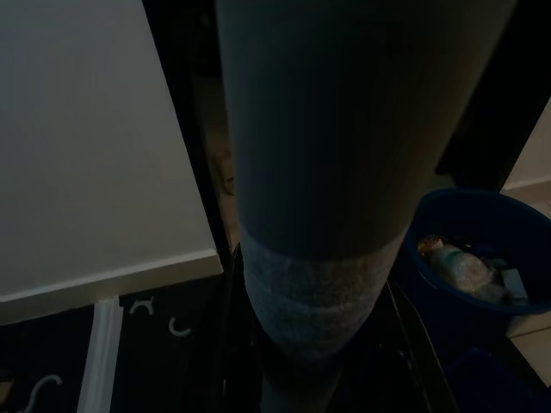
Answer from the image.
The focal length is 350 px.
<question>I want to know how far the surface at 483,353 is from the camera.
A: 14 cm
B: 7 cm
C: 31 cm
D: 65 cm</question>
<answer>D</answer>
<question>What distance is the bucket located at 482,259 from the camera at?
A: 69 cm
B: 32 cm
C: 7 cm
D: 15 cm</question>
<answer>A</answer>
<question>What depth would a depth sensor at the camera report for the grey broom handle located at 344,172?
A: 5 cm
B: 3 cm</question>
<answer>A</answer>
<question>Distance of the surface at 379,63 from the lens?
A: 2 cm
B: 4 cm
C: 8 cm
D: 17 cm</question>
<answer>B</answer>
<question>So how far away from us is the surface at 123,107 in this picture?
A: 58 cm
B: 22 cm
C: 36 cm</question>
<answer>A</answer>
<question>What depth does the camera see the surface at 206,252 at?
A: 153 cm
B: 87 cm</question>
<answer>B</answer>
